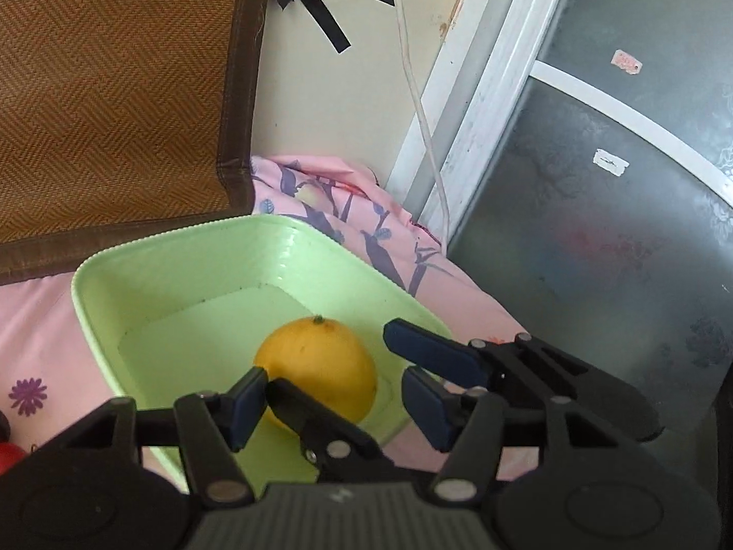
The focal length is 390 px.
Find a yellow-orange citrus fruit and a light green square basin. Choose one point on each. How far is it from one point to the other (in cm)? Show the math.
Yellow-orange citrus fruit: at (319, 370), depth ≈ 17.1 cm
Light green square basin: at (186, 292), depth ≈ 24.7 cm
Offset in the image plane ≈ 10.0 cm
Depth offset = 24.7 - 17.1 = 7.6 cm
Total distance = √(offset in the image plane² + depth offset²) = √(10.0² + 7.6²) = 12.6 cm
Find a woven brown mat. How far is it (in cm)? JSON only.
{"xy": [72, 84], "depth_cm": 22.6}
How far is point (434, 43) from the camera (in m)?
0.442
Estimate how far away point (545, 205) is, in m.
0.411
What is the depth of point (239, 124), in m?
0.348
